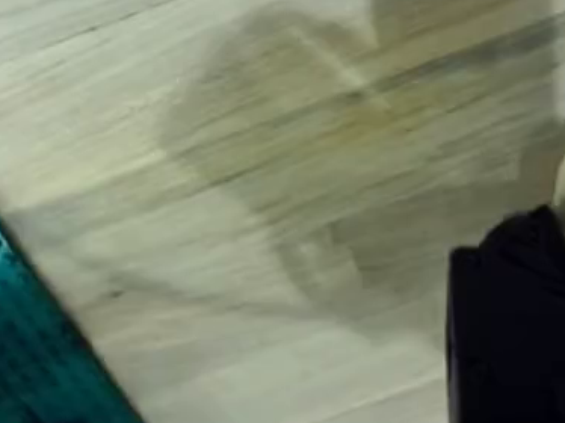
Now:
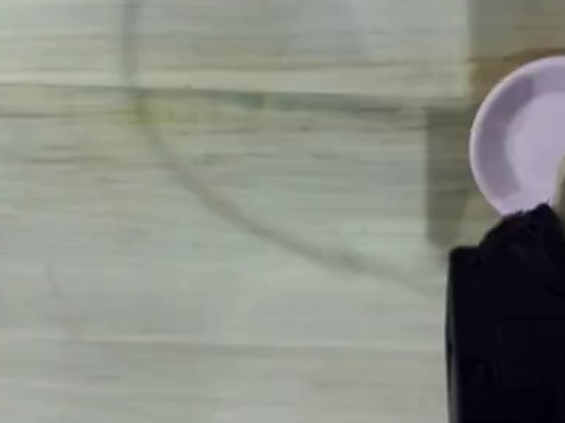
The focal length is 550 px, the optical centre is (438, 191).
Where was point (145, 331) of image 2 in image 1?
[417, 377]
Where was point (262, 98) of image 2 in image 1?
[493, 48]
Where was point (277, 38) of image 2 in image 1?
out of view
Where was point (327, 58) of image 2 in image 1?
out of view
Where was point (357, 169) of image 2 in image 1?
out of view
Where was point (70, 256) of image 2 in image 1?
[312, 327]
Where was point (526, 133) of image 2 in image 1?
out of view
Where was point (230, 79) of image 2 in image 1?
[449, 38]
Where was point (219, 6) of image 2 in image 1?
out of view
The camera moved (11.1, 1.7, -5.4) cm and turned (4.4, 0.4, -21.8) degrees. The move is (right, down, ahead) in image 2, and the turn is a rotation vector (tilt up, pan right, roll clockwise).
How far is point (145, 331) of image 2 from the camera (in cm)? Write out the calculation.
In image 1: (417, 377)
Lens distortion: small
Corrected for the turn = (417, 377) rotated by (-4.4, -0.4, 21.8) degrees = (335, 402)
Disparity in x = 335 - 145 = 190 px
Pixels from centre = 335 - 438 = -103 px
Depth = (focal length × move right - pixels from centre × move ahead) / disparity = (550 × 11.1 - (-103) × (-5.4)) / 190 = (6105 - 556.2) / 190 = 5548.8 / 190 = 29.2 cm
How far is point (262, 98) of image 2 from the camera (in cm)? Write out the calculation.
In image 1: (493, 48)
Lens distortion: small
Corrected for the turn = (493, 48) rotated by (-4.4, -0.4, 21.8) degrees = (529, 121)
Disparity in x = 529 - 262 = 267 px
Pixels from centre = 529 - 438 = 91 px
Depth = (focal length × move right - pixels from centre × move ahead) / disparity = (550 × 11.1 - 91 × (-5.4)) / 267 = (6105 - (-491.4)) / 267 = 6596.4 / 267 = 24.7 cm
